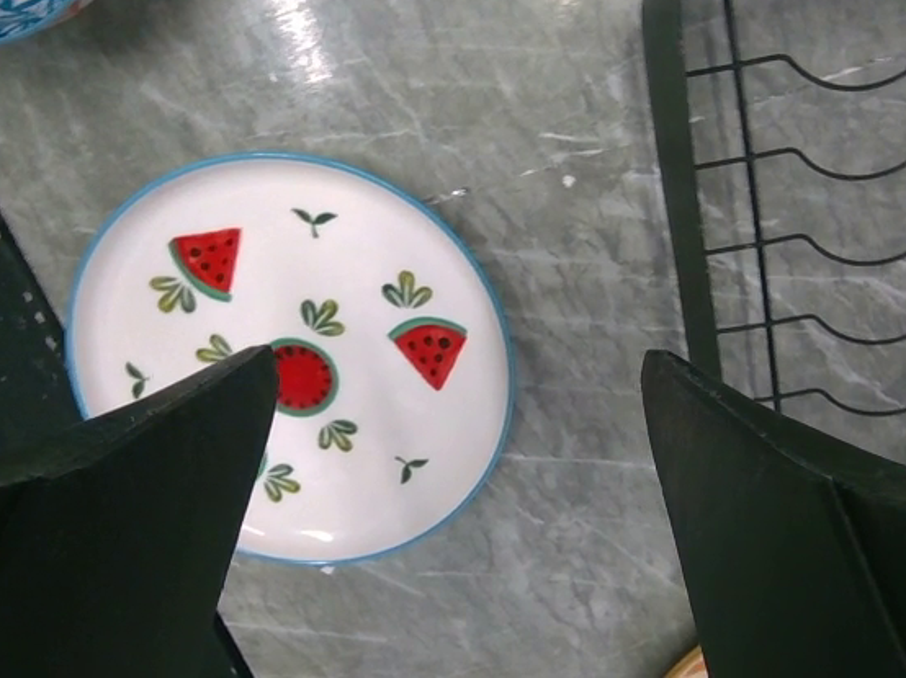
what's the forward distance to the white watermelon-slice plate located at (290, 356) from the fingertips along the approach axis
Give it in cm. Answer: 9 centimeters.
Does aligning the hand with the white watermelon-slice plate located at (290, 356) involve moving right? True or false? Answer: False.
